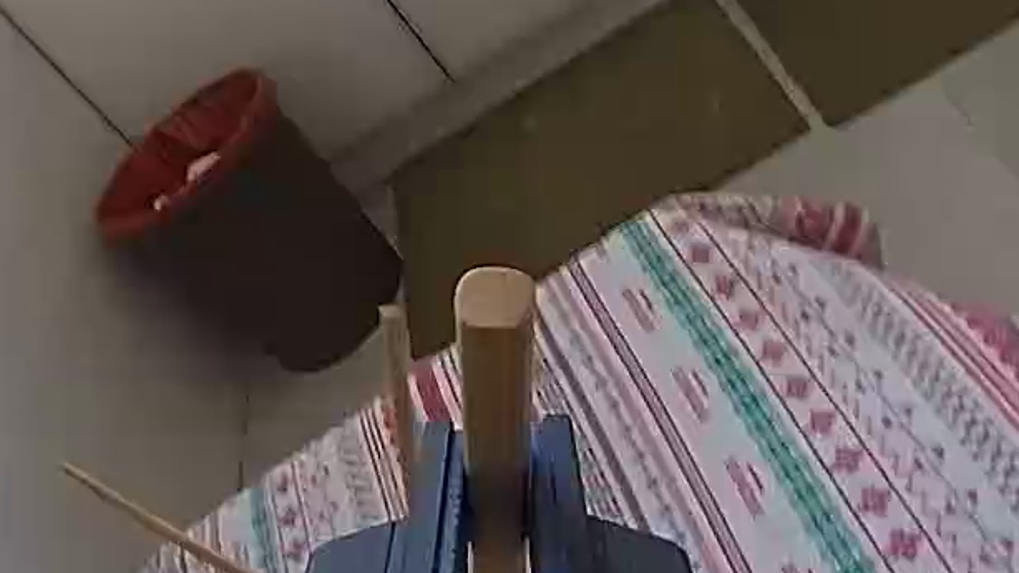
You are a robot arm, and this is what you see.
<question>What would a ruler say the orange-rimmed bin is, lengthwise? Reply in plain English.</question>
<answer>In the real world, the longest dimension of the orange-rimmed bin is about 37.0 centimetres.</answer>
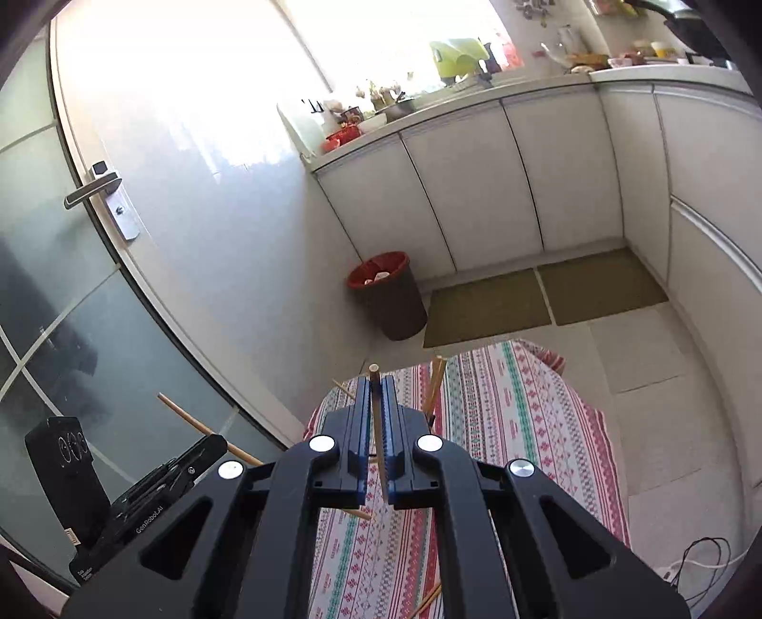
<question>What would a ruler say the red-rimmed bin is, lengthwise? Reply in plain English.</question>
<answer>In the real world, the longest dimension of the red-rimmed bin is about 37.3 centimetres.</answer>
